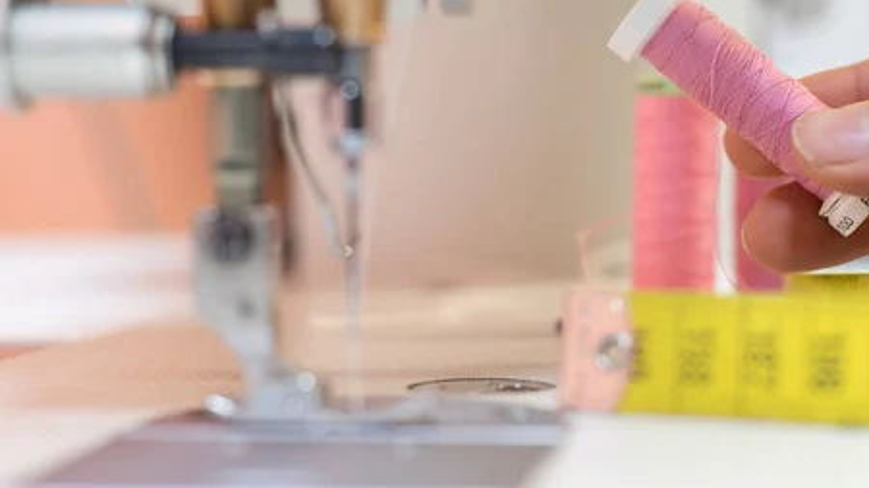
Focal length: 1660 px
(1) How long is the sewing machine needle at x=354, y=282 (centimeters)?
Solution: I make the sewing machine needle at x=354, y=282 about 3.5 cm.
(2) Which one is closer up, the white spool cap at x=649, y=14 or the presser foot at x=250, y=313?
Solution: The presser foot is closer to the camera.
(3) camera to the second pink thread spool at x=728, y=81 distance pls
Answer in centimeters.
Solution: Maybe 26.4 cm.
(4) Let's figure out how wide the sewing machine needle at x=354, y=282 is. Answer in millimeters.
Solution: Looks like 2 mm.
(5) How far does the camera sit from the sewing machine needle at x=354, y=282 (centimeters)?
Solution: I'd say 23.0 cm.
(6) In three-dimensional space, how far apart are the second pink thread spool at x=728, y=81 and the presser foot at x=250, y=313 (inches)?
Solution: Roughly 3.5 in in a straight line.
